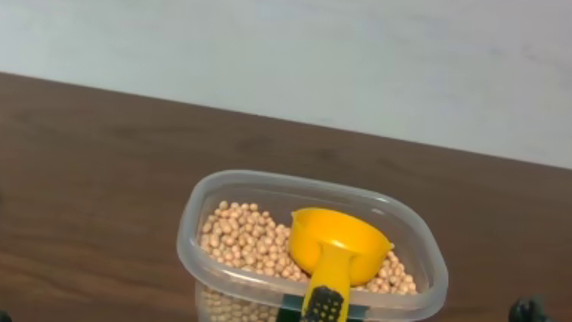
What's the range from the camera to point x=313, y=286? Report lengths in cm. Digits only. 24.0
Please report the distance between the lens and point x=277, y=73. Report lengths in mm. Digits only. 602
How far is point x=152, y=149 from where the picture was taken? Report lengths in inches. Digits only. 19.2
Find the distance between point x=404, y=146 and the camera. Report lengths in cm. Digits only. 63.6
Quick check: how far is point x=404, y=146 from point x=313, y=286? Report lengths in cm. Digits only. 42.7
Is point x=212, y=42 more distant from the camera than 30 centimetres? Yes
